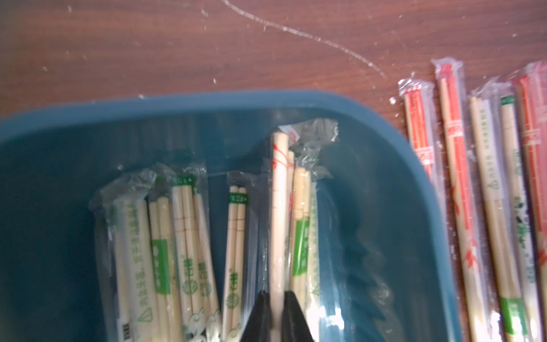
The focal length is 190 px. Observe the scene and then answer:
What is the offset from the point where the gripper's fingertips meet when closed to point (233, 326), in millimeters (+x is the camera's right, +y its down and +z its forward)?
(-22, 20, 6)

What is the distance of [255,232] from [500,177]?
7.73 inches

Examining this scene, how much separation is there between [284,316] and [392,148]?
72mm

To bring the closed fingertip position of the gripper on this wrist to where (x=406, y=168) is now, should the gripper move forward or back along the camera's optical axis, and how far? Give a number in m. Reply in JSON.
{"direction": "back", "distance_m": 0.031}

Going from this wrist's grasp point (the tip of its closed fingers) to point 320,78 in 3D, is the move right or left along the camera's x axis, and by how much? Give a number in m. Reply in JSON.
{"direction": "right", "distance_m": 0.033}

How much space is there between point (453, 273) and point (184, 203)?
0.658 ft

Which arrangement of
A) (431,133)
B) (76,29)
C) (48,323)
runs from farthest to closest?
(431,133), (76,29), (48,323)

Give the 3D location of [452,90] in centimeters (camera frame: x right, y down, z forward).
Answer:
(13.6, -6.7, 14.6)

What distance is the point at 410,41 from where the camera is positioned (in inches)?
5.76

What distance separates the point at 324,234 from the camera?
11.8cm

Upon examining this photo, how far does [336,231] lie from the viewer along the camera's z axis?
0.379ft

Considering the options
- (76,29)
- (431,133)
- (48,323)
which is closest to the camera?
(48,323)

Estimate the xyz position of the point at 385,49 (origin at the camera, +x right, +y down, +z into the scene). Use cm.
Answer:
(8.3, -9.3, 14.3)

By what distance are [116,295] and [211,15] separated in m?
0.160

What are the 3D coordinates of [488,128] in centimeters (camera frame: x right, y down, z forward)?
(16.8, -4.1, 15.0)

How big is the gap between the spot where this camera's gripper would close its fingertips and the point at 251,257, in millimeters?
20

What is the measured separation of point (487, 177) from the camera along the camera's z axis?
0.152 meters

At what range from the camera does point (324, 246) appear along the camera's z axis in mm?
117

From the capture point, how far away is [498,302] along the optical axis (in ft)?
0.513

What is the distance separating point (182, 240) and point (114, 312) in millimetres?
47

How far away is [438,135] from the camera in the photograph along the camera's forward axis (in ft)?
0.476

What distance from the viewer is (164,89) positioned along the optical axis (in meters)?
0.117

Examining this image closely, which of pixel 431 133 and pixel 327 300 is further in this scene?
pixel 431 133

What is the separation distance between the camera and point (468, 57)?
0.155 meters

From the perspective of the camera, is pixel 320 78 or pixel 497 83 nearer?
pixel 320 78

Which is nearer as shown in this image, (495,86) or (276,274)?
(276,274)

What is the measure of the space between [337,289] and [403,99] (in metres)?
0.134
